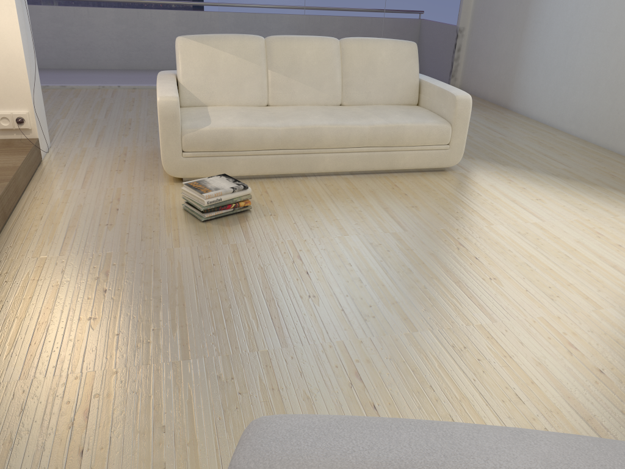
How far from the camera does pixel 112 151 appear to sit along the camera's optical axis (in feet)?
13.4

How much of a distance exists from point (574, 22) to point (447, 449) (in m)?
5.59

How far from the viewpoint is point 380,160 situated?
12.6 ft

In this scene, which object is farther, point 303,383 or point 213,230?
point 213,230

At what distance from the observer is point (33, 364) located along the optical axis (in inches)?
74.4

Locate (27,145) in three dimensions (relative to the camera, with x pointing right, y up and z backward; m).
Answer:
(-1.88, 0.59, -3.57)

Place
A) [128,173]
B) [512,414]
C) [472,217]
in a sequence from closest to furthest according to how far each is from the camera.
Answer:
[512,414], [472,217], [128,173]

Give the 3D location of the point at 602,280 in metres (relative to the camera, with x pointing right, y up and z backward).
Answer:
(1.41, -0.22, -2.64)

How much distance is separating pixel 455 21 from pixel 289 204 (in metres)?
4.73

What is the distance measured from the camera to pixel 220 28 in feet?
20.2

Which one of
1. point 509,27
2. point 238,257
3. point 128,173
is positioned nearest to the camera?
point 238,257

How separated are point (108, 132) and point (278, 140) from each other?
1758 mm

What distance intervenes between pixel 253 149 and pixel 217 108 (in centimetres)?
52

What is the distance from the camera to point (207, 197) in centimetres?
296

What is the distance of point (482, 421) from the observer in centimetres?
175

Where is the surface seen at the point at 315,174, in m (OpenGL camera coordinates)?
(0.02, 0.42, -3.79)

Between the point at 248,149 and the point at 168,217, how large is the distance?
31.0 inches

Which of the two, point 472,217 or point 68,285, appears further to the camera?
point 472,217

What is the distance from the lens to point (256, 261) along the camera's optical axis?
8.67 feet

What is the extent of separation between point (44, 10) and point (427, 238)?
19.6ft

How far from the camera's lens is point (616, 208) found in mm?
3523

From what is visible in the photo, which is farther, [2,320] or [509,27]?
[509,27]

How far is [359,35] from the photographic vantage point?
6594mm
